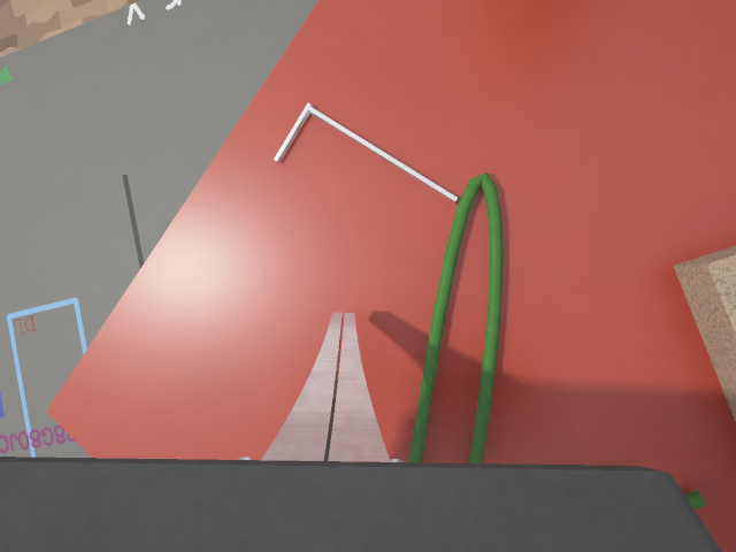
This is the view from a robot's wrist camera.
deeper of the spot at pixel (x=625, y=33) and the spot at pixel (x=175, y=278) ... spot at pixel (x=175, y=278)
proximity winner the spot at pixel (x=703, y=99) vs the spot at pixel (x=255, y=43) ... spot at pixel (x=703, y=99)
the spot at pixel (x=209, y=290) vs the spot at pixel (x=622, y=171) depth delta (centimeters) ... 3.9
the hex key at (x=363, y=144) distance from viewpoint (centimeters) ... 19.7
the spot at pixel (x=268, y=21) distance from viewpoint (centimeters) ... 21.1
